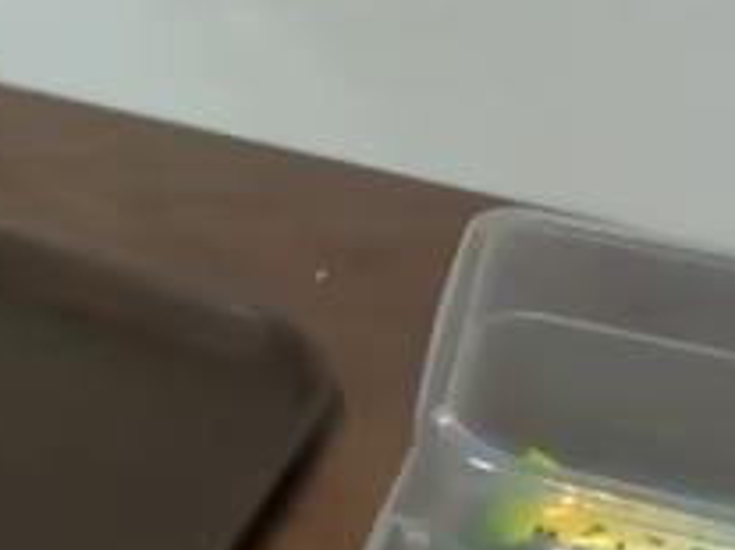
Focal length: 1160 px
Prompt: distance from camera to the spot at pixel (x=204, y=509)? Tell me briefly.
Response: Close to 366 mm.

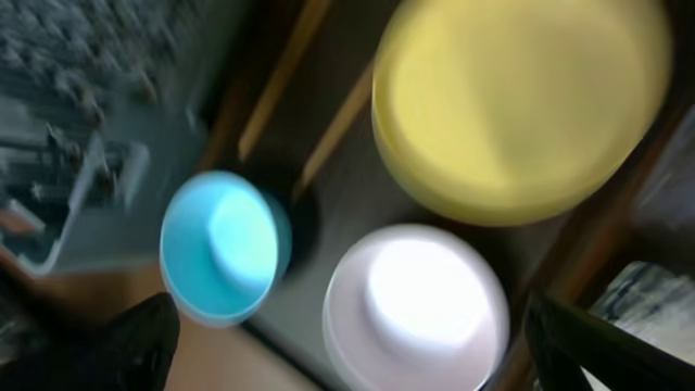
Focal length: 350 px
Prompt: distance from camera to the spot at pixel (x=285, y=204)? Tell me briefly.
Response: Close to 323 mm.

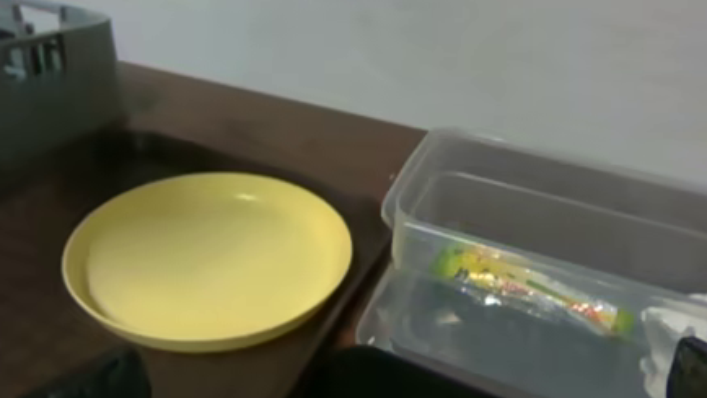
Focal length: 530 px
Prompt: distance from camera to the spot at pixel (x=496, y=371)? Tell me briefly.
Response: Close to 309 mm.

